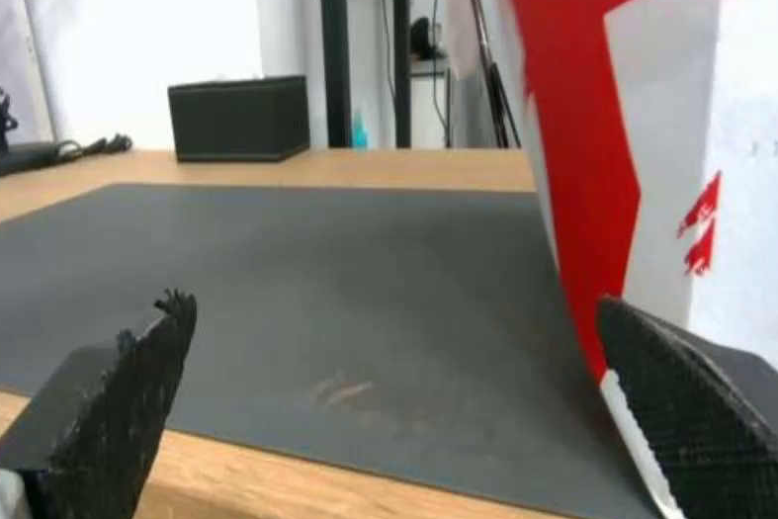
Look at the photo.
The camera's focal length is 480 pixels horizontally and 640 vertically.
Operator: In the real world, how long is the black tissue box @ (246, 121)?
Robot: close to 22.7cm
